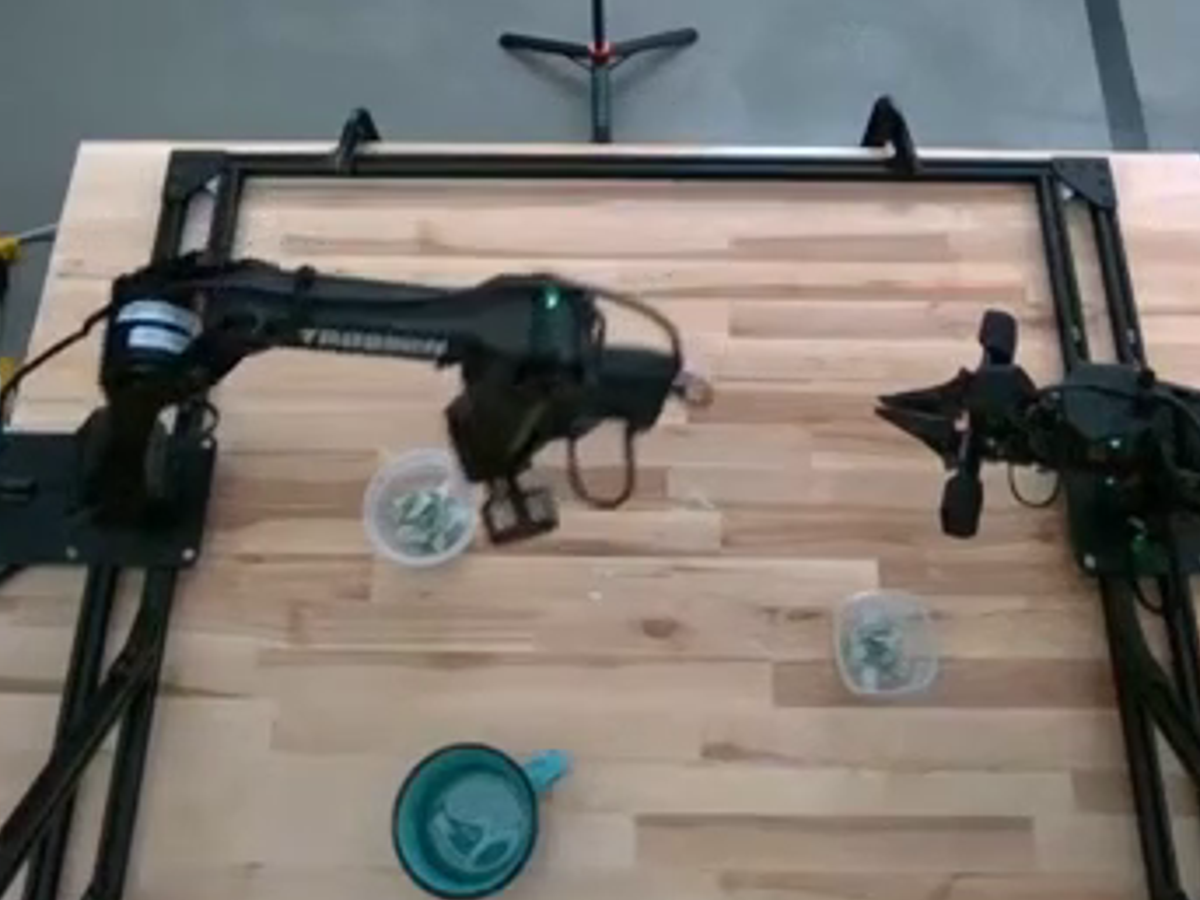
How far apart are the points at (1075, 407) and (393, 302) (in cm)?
49.4
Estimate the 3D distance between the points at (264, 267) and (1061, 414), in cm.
61.6
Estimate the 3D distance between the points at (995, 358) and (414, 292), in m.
0.509
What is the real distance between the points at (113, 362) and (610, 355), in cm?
32.2
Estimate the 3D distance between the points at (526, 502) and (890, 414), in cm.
32.7
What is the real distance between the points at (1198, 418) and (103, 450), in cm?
84.2
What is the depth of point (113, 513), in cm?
93.0
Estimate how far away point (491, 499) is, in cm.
84.4
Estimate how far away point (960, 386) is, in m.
0.931
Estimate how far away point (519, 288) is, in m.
0.723
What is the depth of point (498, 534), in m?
0.836
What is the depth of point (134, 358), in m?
0.689
